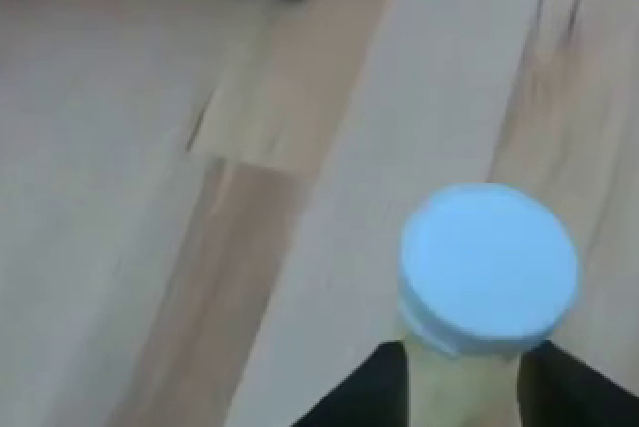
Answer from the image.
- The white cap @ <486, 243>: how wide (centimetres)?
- About 2.6 centimetres
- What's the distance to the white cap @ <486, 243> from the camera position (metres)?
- About 0.096 metres
